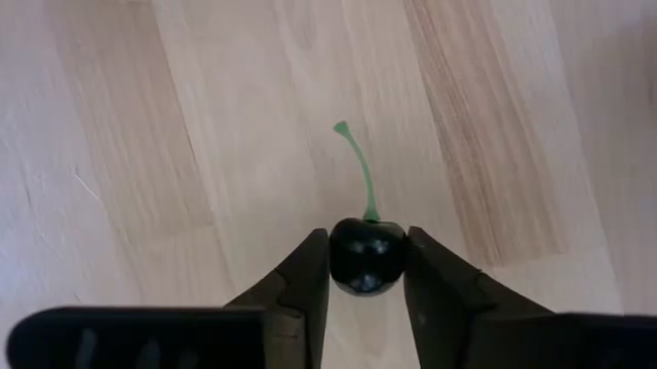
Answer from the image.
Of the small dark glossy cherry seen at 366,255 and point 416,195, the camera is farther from point 416,195.
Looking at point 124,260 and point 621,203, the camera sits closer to point 621,203.
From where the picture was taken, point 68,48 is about 14 centimeters away.
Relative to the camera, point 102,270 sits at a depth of 15 centimeters.
